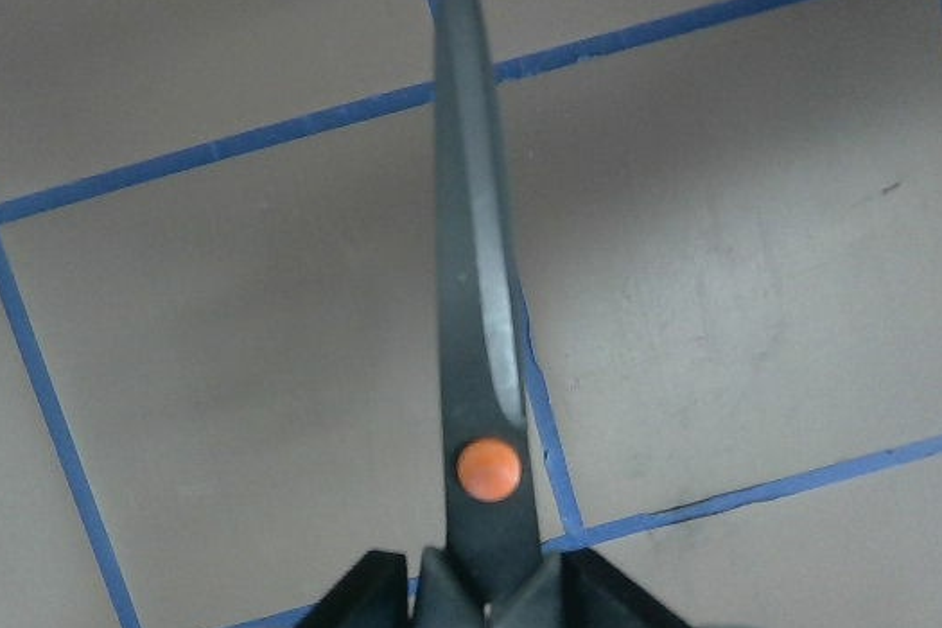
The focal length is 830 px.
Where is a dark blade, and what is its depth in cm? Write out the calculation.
Pixel: (492, 537)
Edge pixels: (439, 274), (514, 269)
Apparent span = √((514 - 439)² + (274 - 269)²) = 75 px
True span ≈ 1.2 cm
Depth = focal length × true span / apparent span = 830 × 1.2 / 75 = 13.3 cm
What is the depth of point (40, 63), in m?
0.39
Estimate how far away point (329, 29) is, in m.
0.39
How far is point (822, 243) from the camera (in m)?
0.41
